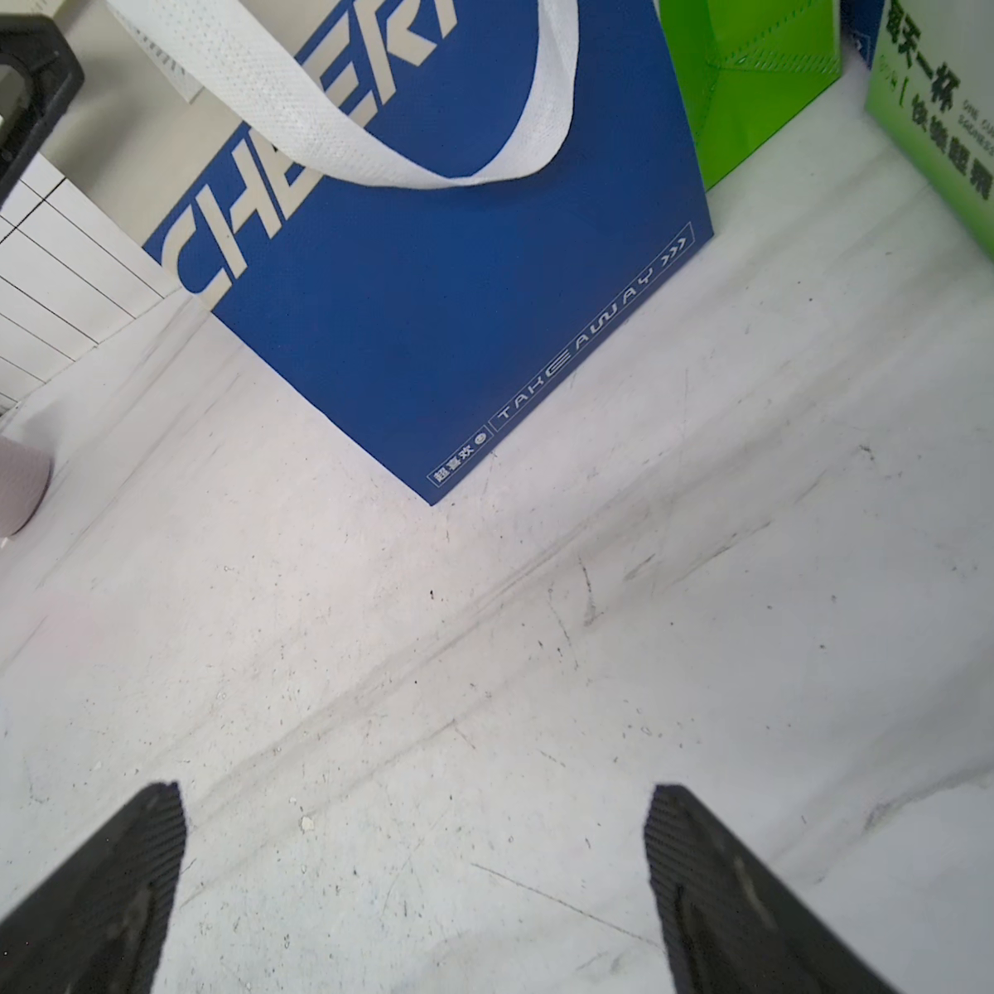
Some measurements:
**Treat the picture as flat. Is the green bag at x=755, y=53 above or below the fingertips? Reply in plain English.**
The green bag at x=755, y=53 appears above the fingertips in the picture.

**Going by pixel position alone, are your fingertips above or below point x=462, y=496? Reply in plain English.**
The fingertips appear below point x=462, y=496 in the frame.

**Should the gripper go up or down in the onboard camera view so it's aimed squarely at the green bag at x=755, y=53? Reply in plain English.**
Move the hand up.

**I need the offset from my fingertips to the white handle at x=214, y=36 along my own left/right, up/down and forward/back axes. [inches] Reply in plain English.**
Approximately 2.4 in left, 5.1 in up and 5.6 in forward.

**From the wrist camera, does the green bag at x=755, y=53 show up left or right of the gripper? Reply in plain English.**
My answer: right.

